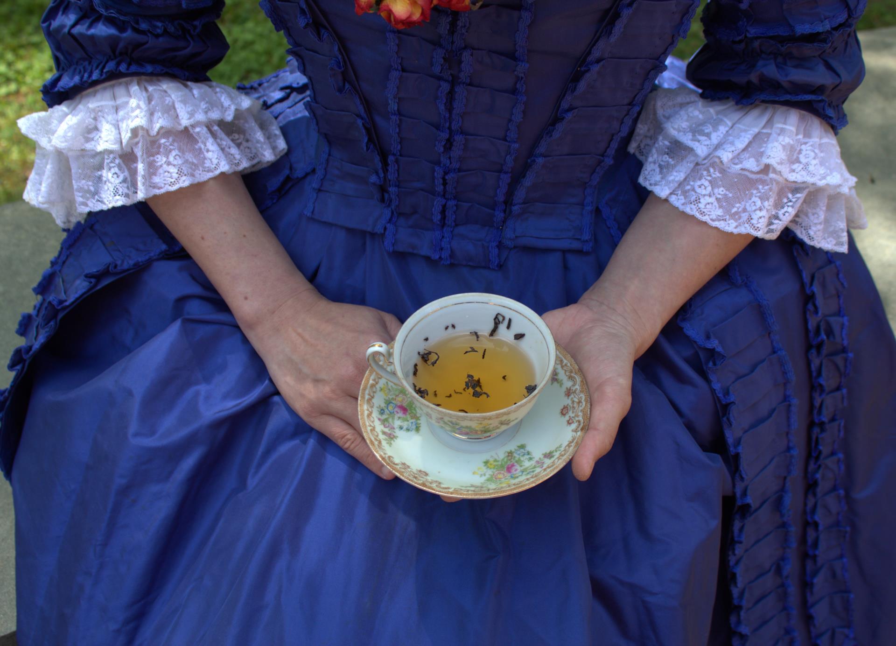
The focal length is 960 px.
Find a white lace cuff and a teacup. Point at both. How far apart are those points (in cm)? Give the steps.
White lace cuff: at (142, 143), depth ≈ 63.6 cm
Teacup: at (460, 322), depth ≈ 59.7 cm
Difference across the image ≈ 24.1 cm
Depth difference = 63.6 - 59.7 = 3.9 cm
Total distance = √(difference across the image² + depth difference²) = √(24.1² + 3.9²) = 24.4 cm
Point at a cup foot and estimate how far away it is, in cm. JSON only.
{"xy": [472, 443], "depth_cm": 58.5}
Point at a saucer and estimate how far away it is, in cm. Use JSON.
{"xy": [476, 456], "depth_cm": 58.7}
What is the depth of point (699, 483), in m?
0.618
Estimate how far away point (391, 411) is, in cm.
60.2
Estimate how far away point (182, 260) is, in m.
0.692
